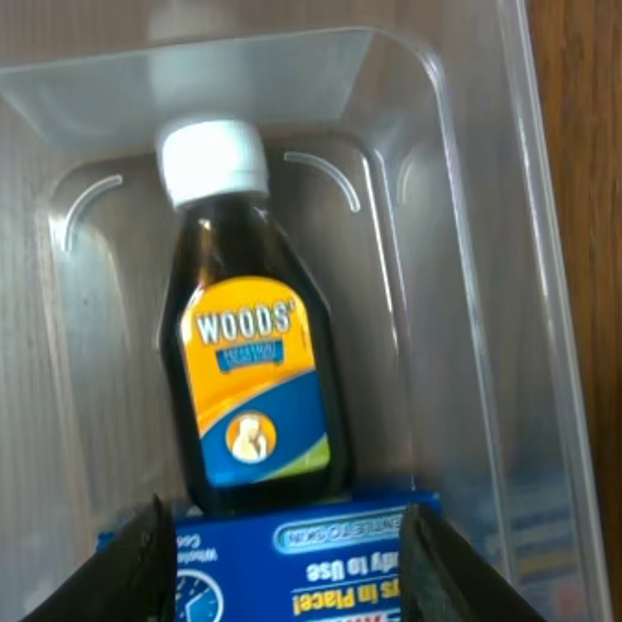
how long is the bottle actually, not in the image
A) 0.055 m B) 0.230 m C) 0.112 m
C
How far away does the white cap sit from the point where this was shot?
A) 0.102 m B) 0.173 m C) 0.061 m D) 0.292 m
B
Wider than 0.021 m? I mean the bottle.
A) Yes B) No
A
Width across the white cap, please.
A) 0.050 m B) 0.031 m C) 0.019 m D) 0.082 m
B
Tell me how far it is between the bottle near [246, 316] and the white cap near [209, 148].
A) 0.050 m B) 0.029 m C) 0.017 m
A
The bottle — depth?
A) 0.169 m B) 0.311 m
A
